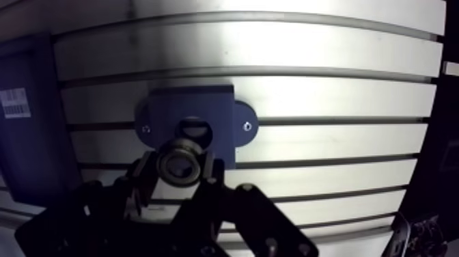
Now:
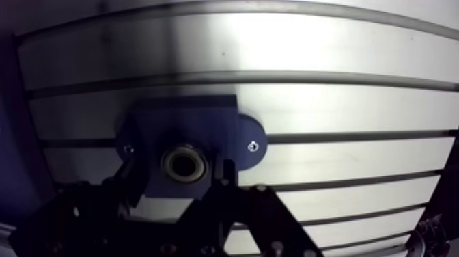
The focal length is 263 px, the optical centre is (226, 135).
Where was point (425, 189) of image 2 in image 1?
[403, 171]
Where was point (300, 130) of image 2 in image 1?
[288, 114]
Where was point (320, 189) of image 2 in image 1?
[307, 167]
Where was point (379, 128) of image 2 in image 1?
[355, 114]
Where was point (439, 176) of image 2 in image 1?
[416, 159]
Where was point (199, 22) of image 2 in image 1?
[208, 28]
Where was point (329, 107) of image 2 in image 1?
[311, 95]
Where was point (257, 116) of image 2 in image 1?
[250, 102]
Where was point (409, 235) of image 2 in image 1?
[393, 216]
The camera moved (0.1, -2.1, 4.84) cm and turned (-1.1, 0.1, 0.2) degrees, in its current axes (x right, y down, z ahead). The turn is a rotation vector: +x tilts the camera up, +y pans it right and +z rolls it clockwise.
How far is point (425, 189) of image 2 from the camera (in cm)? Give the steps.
In image 1: (403, 171)
Lens distortion: too large to triangulate
Estimated depth ≈ 23.4 cm
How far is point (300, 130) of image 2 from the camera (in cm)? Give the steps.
In image 1: (288, 114)
Lens distortion: small
Without the rotation = (288, 114) rotated by (1.1, -0.1, -0.2) degrees = (288, 109)
Shift in y = 109 − 130 = -21 px
Pixels from centre = 109 − 135 = -26 px
Depth = (focal length × move down − pixels from centre × move ahead) ÷ shift = (263 × (-2.1) − (-26) × 4.84) ÷ (-21) = (-552.3 − (-125.84)) ÷ (-21) = -426.46 ÷ (-21) = 20.3 cm
